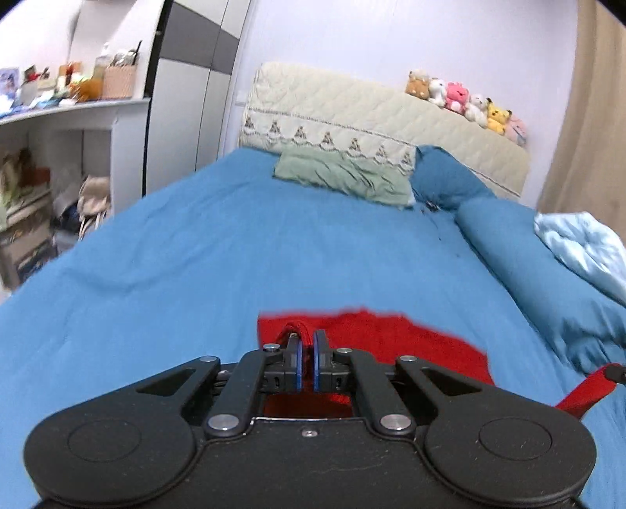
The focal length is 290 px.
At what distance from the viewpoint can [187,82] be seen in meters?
1.02

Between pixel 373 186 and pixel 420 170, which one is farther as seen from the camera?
pixel 420 170

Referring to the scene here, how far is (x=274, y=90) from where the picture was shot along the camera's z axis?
139.5 centimetres

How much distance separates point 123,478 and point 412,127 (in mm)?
1725

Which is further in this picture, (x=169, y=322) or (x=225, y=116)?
(x=225, y=116)

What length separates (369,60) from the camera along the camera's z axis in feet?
4.39

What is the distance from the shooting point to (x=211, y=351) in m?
0.39

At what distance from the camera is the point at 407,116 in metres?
1.39

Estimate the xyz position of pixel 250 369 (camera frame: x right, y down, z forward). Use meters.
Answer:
(-0.021, 0.032, 0.093)

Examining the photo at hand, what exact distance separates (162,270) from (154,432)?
510mm

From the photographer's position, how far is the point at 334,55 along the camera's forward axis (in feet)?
4.42

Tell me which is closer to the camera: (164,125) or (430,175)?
(164,125)

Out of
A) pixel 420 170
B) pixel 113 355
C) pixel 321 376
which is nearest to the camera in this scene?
pixel 321 376

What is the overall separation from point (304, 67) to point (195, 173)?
0.96m

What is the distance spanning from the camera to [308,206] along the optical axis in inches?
38.06

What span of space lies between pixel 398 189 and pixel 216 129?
109.8 centimetres

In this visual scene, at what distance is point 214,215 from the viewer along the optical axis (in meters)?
0.74

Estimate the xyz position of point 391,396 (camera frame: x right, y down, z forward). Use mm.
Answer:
(22, 34, 73)

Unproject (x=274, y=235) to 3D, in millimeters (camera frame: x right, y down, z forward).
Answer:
(-93, -96, 726)

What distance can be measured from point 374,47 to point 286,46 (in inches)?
20.44

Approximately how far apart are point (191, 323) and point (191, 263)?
164mm

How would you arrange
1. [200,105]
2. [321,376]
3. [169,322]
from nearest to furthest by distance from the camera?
[321,376]
[169,322]
[200,105]

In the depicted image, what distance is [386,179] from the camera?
123.6cm
